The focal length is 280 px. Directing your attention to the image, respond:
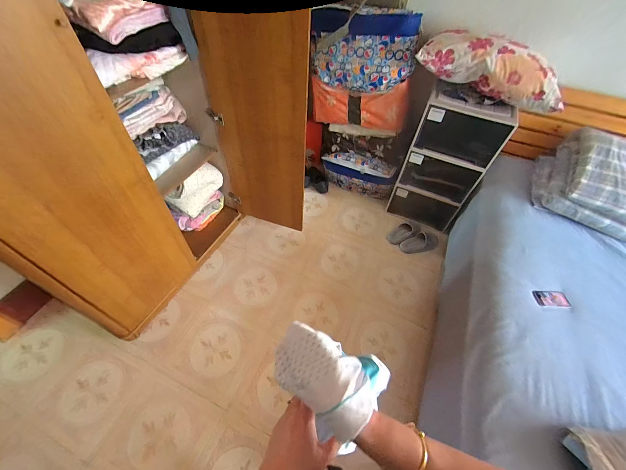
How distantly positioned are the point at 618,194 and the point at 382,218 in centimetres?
121.5

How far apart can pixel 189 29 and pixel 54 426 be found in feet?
5.79

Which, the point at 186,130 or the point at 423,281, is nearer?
the point at 186,130

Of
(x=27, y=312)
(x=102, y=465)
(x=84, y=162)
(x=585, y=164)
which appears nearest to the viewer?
(x=84, y=162)

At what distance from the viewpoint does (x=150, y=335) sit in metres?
1.45

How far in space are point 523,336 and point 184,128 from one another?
1.85 meters

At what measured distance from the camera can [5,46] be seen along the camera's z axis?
64.9 centimetres

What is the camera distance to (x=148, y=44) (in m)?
1.02

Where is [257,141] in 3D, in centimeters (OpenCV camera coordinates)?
(-28.3, -47.8, 141.5)

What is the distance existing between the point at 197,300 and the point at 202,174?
2.361 feet

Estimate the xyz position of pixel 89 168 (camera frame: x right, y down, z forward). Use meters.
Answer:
(-0.747, -0.222, 0.922)

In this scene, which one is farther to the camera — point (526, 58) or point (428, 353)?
point (428, 353)

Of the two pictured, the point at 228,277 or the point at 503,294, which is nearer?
the point at 503,294

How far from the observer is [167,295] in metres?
1.56

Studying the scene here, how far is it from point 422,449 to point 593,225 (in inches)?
70.98

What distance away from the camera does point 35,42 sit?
68.7 cm

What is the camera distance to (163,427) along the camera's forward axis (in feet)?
4.09

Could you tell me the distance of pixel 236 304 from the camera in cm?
162.8

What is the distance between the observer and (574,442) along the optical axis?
0.84 metres

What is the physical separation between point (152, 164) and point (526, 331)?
181.8cm

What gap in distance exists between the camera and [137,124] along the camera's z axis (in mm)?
1288

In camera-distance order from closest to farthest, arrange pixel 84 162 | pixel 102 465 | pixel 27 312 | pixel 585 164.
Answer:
pixel 84 162, pixel 102 465, pixel 585 164, pixel 27 312

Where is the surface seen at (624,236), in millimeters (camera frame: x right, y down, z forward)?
(1633, 5, 1446)
